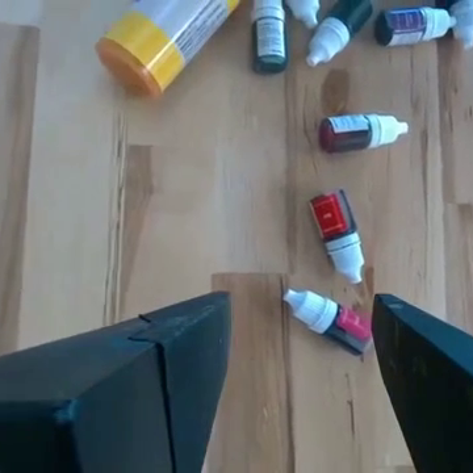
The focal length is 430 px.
how do i move the hand so it points straight at the bottle at (330, 319), left/right and up/down
Answer in a sentence.
Answer: The offset is 0.021 m to the right and 0.055 m down.
How far is the bottle at (330, 319) beyond where the jaws currently end, along the gripper axis? Tell me briefly.
Answer: Roughly 0.086 m ahead of the tips.
